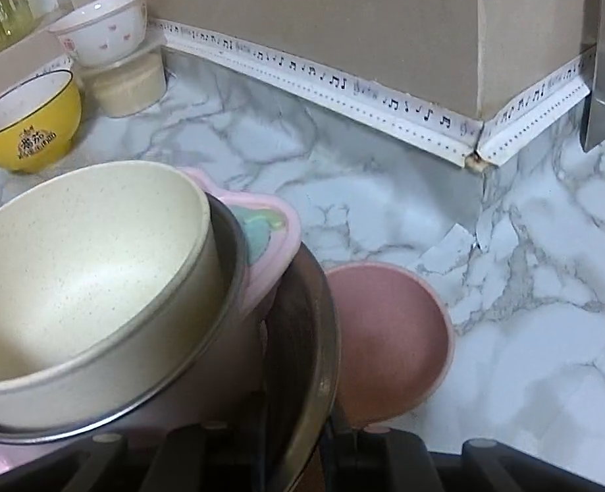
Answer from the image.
Input: How long would a straight line from the point at (525, 135) to the point at (149, 77) be (inches)? A rough figure will do. Answer in a sentence.
Output: A string stretched from the point at (525, 135) to the point at (149, 77) would measure 16in.
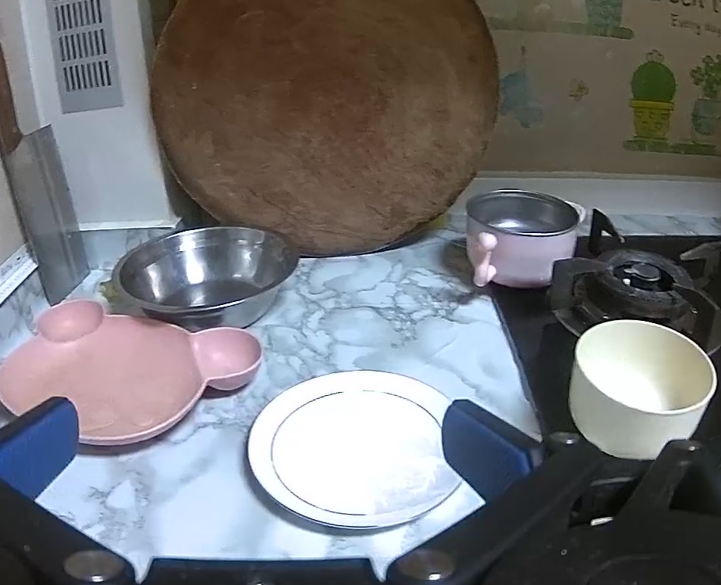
Input: How long would a straight line from the point at (403, 148) to the point at (279, 59) be (inches)? A rough figure will do. Answer in a sentence.
Output: A string stretched from the point at (403, 148) to the point at (279, 59) would measure 7in.
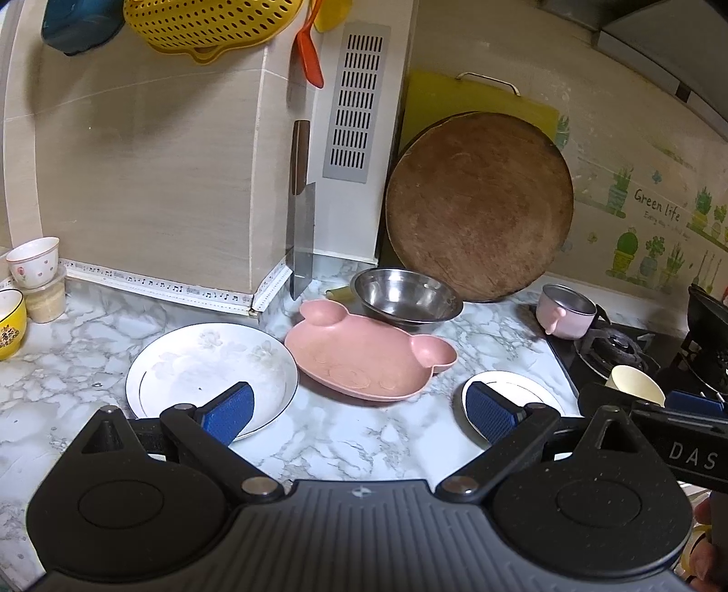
Input: How long would a straight line from the point at (593, 429) to the point at (262, 207) be (inches)? A rough figure will do. Answer in a sentence.
Output: A string stretched from the point at (593, 429) to the point at (262, 207) would measure 17in.
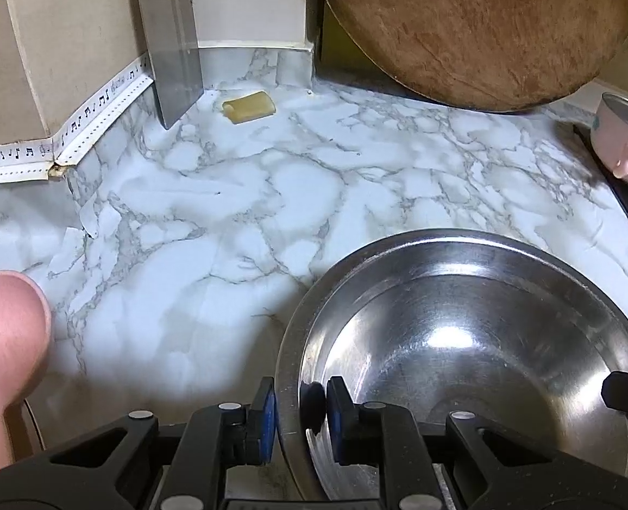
Input: How long would a straight line from the point at (187, 406) to the point at (564, 86) be (inches)? A rough figure will do. Answer in a sentence.
Output: A string stretched from the point at (187, 406) to the point at (564, 86) would measure 21in.
